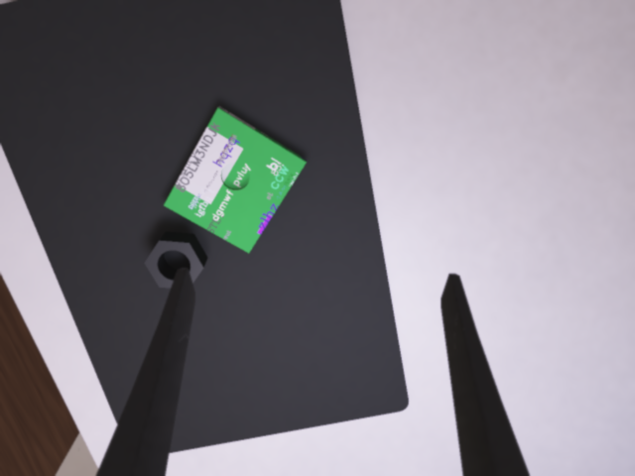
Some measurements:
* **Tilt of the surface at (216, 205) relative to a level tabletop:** 0°
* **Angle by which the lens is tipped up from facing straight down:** 21°
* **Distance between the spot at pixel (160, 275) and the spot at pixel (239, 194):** 8.7 cm
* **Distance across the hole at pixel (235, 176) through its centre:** 2.1 cm
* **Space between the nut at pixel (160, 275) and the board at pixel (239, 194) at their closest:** 1.1 cm
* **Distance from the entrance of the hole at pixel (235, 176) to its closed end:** 0.4 cm
